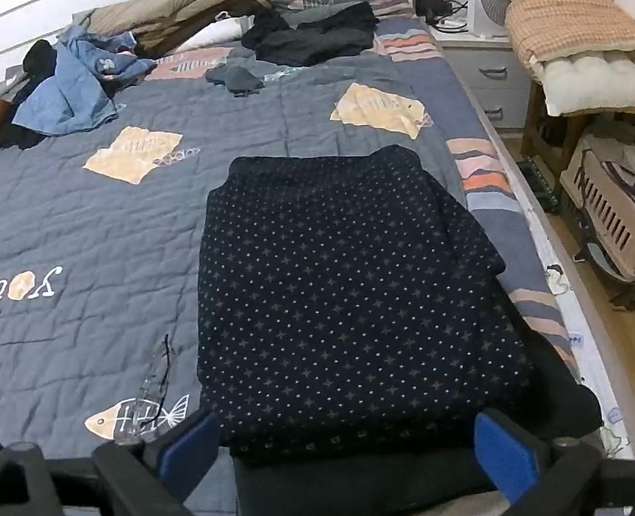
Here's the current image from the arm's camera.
Is point (17, 87) at less than 0.79 m from the camera? (Y/N)

N

How far apart are point (46, 191) and point (447, 61) in real space, point to point? Roughly is fine. Answer in a sentence.

Between point (46, 191) and point (447, 61), the distance is 0.99 m.

Which is further into the scene, point (555, 293) or point (398, 376)? Answer in a sentence.

Of point (555, 293) and point (398, 376), the more remote from the camera is point (555, 293).

Which is further into the scene, point (132, 76) or point (46, 191)? Answer in a sentence.

For point (132, 76) versus point (46, 191), the deeper object is point (132, 76).

